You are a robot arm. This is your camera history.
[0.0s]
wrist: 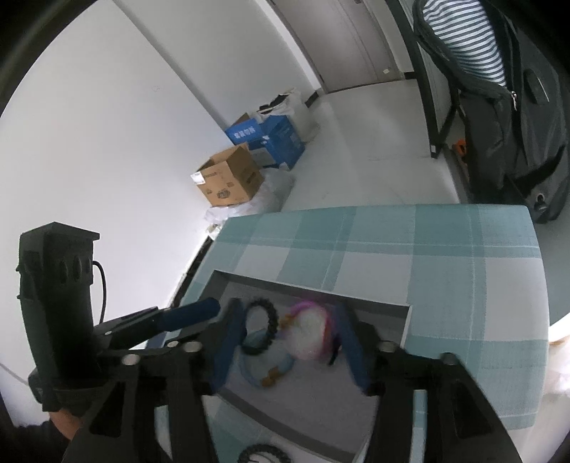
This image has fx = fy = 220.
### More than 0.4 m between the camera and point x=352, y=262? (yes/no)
No.

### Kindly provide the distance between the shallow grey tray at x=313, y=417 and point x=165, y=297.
~1.042 m.

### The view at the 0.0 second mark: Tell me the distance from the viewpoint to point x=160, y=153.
~0.843 m.

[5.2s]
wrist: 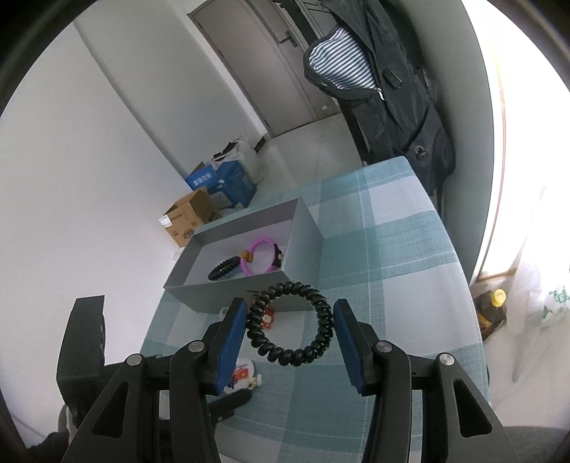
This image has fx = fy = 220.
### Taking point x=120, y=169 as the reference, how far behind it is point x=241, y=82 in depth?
~1.047 m.

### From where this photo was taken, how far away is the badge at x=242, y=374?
~0.178 m.

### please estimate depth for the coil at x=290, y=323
~0.201 m.

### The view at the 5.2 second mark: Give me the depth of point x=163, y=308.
~0.323 m.

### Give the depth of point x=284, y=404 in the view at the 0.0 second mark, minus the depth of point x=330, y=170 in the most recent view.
-1.069 m.

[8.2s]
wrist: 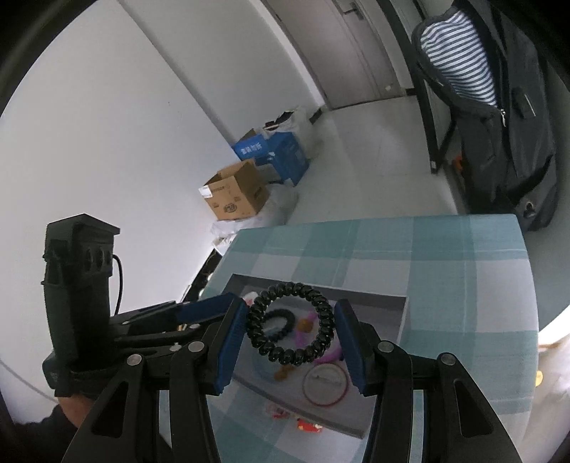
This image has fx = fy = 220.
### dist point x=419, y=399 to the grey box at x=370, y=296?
~0.100 m.

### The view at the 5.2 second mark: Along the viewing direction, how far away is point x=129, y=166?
~0.905 m.

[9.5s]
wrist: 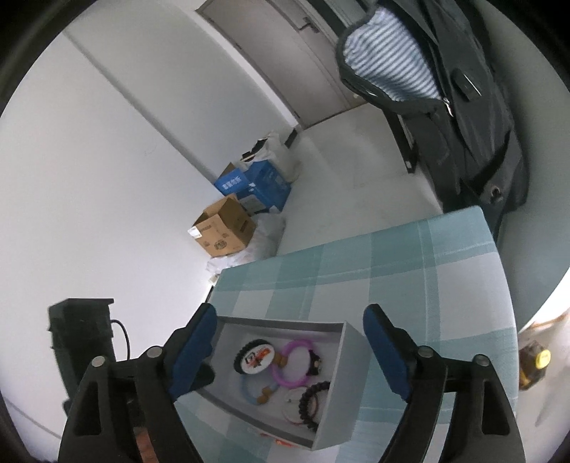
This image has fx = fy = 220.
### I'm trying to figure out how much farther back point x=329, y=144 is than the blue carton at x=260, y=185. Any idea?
~0.346 m.

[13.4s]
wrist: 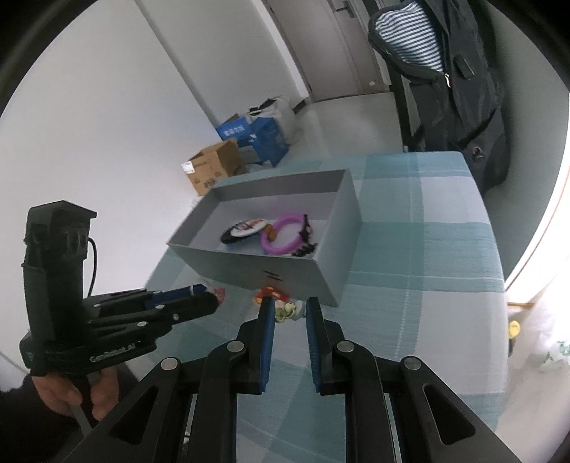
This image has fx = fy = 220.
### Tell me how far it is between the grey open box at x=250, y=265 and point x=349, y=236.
~0.084 m.

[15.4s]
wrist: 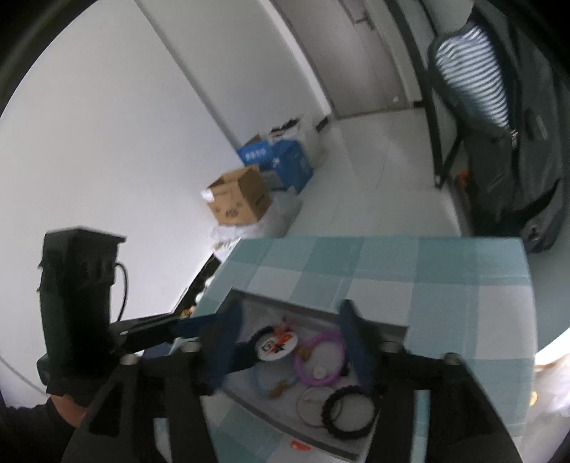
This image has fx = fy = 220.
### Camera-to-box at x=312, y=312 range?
~0.173 m.

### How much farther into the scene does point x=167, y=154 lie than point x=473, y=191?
~0.616 m.

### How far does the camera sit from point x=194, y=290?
~1.023 m.

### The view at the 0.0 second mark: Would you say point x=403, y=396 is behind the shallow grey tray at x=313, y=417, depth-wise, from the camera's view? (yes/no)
No.

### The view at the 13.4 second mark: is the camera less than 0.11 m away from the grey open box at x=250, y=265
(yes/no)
No.

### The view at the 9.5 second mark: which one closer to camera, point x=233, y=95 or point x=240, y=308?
Point x=240, y=308.

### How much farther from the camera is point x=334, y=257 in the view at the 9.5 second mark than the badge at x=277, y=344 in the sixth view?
0.084 m.

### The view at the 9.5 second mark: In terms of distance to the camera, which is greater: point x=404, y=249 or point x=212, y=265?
Point x=212, y=265.

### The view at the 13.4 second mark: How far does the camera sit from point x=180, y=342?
~0.200 m.

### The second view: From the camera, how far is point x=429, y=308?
~0.143 m.

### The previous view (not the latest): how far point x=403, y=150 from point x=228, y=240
~0.973 m.

